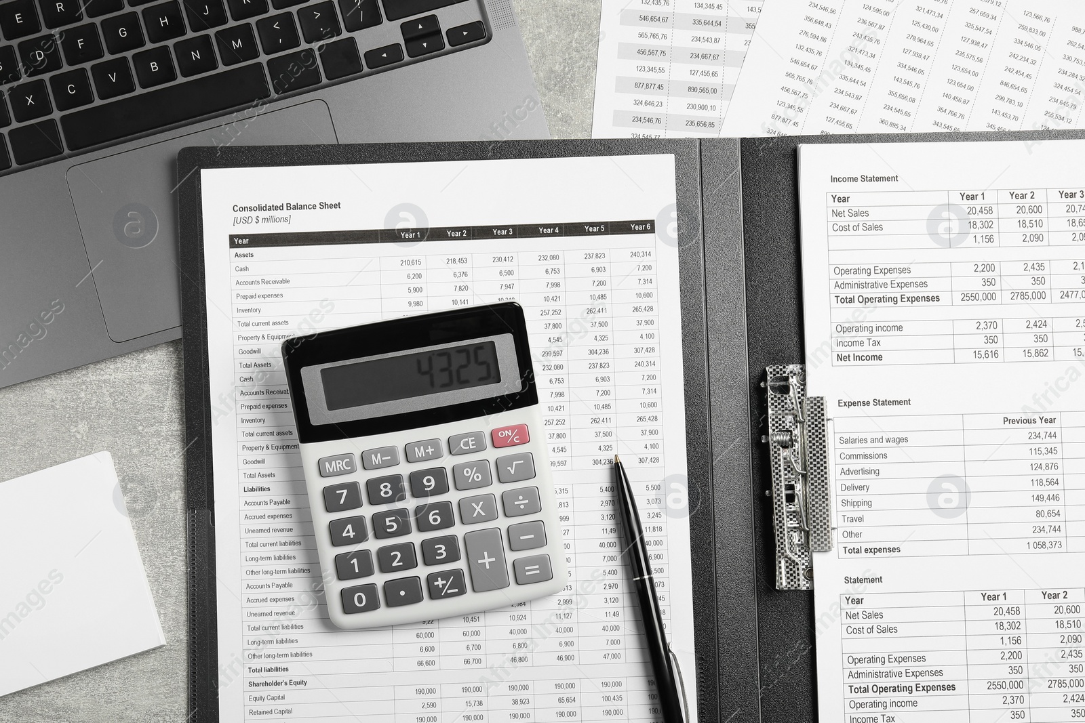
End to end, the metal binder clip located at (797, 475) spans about 10.0 centimeters.
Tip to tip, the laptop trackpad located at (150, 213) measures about 13.1 centimeters.
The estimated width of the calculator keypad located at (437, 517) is 9.4 centimeters.
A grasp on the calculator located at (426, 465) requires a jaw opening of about 10.2 centimeters.
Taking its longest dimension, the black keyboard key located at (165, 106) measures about 9.4 centimeters.
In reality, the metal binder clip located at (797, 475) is 2.4 centimeters wide.
